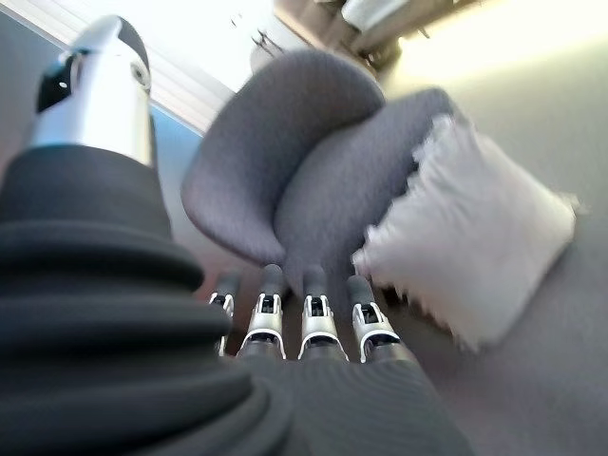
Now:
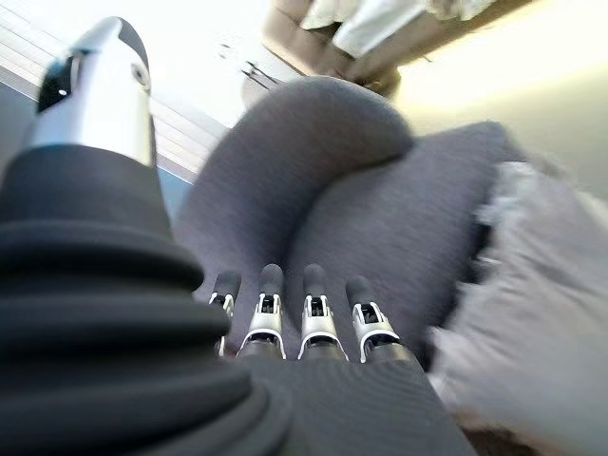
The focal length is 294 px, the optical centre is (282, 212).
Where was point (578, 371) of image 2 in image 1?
[453, 250]
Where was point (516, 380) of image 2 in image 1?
[412, 254]
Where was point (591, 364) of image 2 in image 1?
[463, 246]
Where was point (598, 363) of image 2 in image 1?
[469, 246]
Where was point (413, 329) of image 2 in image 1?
[357, 231]
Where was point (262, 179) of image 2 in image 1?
[263, 135]
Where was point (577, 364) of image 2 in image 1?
[453, 245]
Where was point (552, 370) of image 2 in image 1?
[436, 248]
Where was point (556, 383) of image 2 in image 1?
[438, 257]
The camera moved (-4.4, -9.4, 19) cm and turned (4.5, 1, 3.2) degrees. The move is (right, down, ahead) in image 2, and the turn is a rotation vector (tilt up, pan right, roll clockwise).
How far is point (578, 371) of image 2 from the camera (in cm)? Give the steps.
In image 1: (453, 250)
Lens distortion: too large to triangulate
Depth ≈ 36.0 cm
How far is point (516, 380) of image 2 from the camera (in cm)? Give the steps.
In image 1: (412, 254)
Lens distortion: too large to triangulate
Depth ≈ 36.7 cm
